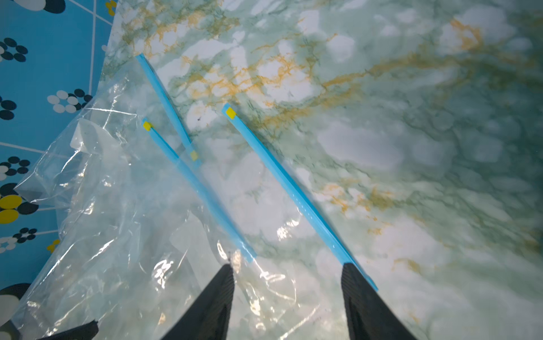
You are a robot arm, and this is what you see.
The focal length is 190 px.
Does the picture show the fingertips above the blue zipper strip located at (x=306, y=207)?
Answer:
No.
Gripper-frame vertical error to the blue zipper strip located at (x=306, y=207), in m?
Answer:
Down by 0.040m.
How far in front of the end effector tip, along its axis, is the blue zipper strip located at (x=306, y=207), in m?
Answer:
About 0.103m.
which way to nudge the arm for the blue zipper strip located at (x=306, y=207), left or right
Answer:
Right.
